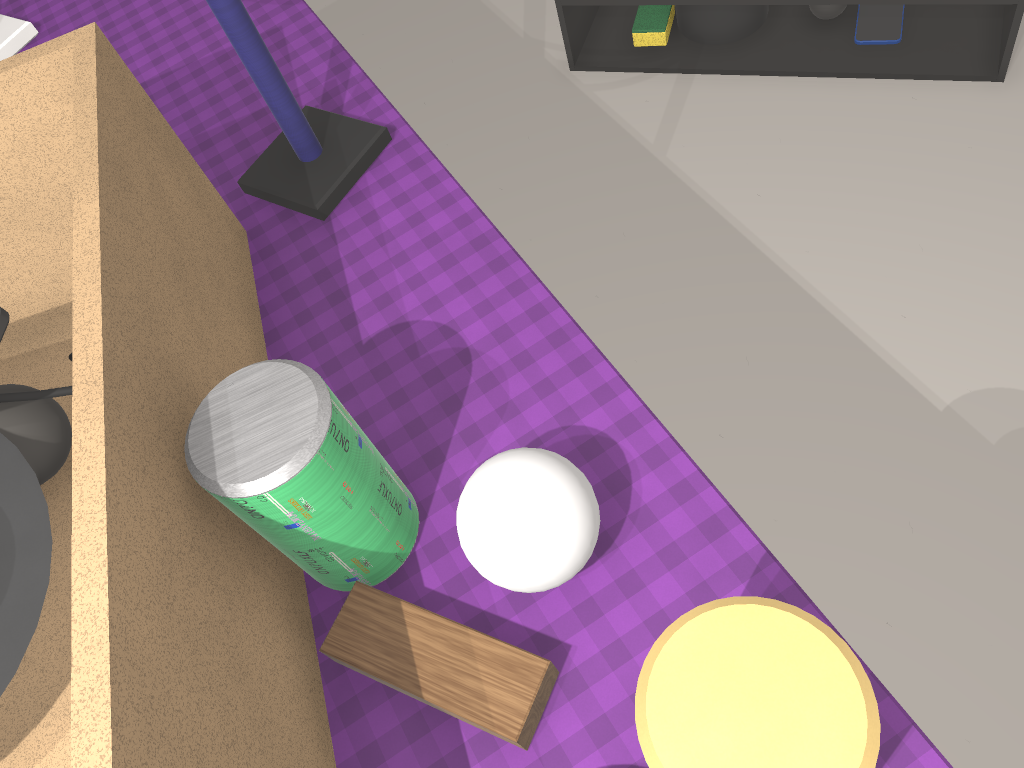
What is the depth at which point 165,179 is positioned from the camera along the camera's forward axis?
1.588 feet

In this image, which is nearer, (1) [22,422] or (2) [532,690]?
(2) [532,690]

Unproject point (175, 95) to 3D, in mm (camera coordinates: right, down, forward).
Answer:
(-279, -239, 721)

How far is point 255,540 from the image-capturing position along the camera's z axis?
41.0 centimetres

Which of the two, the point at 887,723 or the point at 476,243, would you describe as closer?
the point at 887,723

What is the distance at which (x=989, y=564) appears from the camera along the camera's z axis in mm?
1014

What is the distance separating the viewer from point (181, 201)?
496mm

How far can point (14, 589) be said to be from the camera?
0.43 meters

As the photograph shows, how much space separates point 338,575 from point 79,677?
16.5 cm

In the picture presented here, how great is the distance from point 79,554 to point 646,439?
0.885 feet

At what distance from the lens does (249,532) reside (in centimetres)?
40.6

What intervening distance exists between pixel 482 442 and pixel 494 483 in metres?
0.09

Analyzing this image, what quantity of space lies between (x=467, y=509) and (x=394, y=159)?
31.8 centimetres

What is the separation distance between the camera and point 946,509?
1059mm

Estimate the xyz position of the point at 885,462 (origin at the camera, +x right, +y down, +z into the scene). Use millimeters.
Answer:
(475, 100, 1108)

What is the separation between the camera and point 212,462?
1.162 feet

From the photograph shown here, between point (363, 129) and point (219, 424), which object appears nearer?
point (219, 424)
